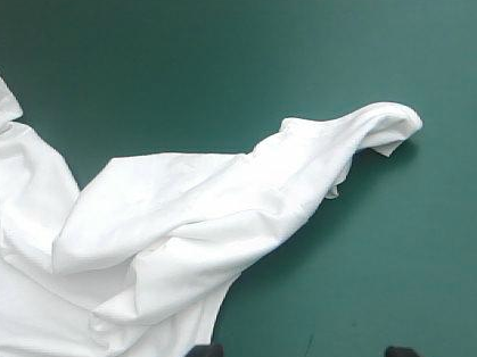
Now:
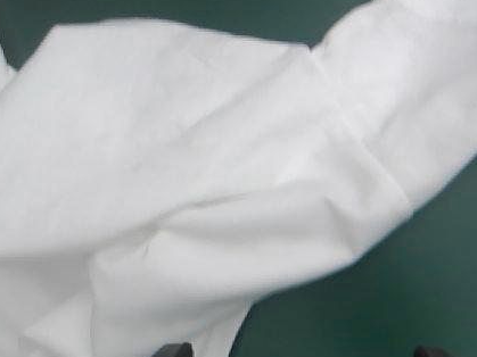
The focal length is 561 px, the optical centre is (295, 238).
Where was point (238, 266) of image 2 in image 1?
[215, 253]
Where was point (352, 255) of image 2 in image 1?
[277, 240]
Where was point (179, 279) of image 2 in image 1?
[183, 260]
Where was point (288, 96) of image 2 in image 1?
[236, 173]
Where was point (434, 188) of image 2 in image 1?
[314, 202]
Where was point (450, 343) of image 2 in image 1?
[346, 301]
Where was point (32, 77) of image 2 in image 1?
[102, 179]
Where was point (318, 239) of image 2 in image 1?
[258, 236]
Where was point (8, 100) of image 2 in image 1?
[91, 187]
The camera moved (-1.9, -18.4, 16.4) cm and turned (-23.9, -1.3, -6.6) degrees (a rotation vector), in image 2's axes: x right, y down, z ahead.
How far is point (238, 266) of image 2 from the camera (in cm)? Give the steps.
In image 1: (215, 253)
Lens distortion: small
With the camera's turn undone = (215, 253) rotated by (23.9, 1.3, 6.6) degrees = (235, -2)
Shift in y = -2 - 266 = -268 px
Pixels from centre = -2 - 238 = -240 px
Depth = (focal length * move down - pixels from centre * move ahead) / shift = (561 * (-18.4) - (-240) * 16.4) / (-268) = (-10322.4 - (-3936)) / (-268) = -6386.4 / (-268) = 23.8 cm
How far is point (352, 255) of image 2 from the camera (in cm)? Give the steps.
In image 1: (277, 240)
Lens distortion: small
With the camera's turn undone = (277, 240) rotated by (23.9, 1.3, 6.6) degrees = (303, -9)
Shift in y = -9 - 255 = -264 px
Pixels from centre = -9 - 238 = -247 px
Depth = (focal length * move down - pixels from centre * move ahead) / shift = (561 * (-18.4) - (-247) * 16.4) / (-264) = (-10322.4 - (-4050.8)) / (-264) = -6271.6 / (-264) = 23.8 cm
